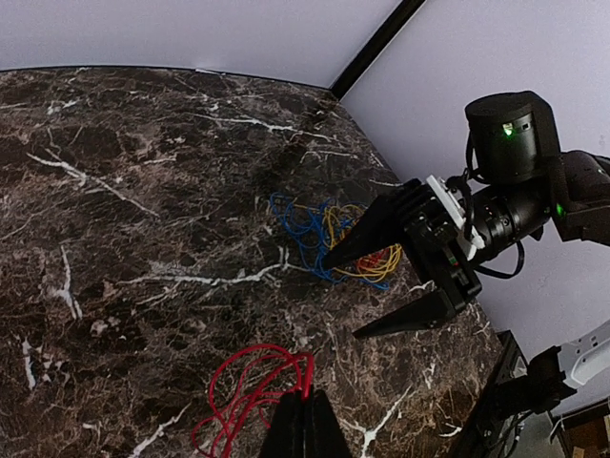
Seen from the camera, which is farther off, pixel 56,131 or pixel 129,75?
pixel 129,75
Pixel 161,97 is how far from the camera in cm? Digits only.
41.7
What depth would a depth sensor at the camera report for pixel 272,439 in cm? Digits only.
6.6
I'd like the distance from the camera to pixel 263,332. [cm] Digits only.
31.2
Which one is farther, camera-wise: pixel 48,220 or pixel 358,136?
pixel 358,136
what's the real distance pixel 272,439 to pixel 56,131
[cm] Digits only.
38.9
